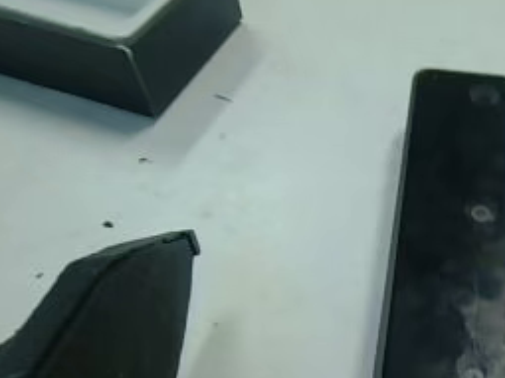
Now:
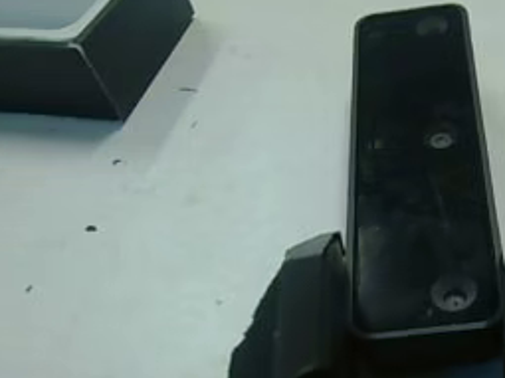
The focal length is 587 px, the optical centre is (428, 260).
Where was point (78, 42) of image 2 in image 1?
[127, 44]
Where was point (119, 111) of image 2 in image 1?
[154, 109]
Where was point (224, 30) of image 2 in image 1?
[268, 41]
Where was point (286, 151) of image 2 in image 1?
[306, 181]
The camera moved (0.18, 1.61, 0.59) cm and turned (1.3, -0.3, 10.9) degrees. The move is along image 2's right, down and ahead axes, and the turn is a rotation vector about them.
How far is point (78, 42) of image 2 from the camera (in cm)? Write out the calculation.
Match in image 1: (127, 44)
Lens distortion: small
With the camera's turn undone = (127, 44) rotated by (-1.3, 0.3, -10.9) degrees = (99, 119)
Disparity in y = 119 - 42 = 77 px
Pixels from centre = 119 - 260 = -141 px
Depth = (focal length * move down - pixels from centre * move ahead) / disparity = (587 * 1.61 - (-141) * 0.59) / 77 = (945.07 - (-83.19)) / 77 = 1028.26 / 77 = 13.4 cm
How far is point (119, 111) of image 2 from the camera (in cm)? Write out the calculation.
Match in image 1: (154, 109)
Lens distortion: small
With the camera's turn undone = (154, 109) rotated by (-1.3, 0.3, -10.9) degrees = (137, 177)
Disparity in y = 177 - 111 = 66 px
Pixels from centre = 177 - 260 = -83 px
Depth = (focal length * move down - pixels from centre * move ahead) / disparity = (587 * 1.61 - (-83) * 0.59) / 66 = (945.07 - (-48.97)) / 66 = 994.04 / 66 = 15.1 cm
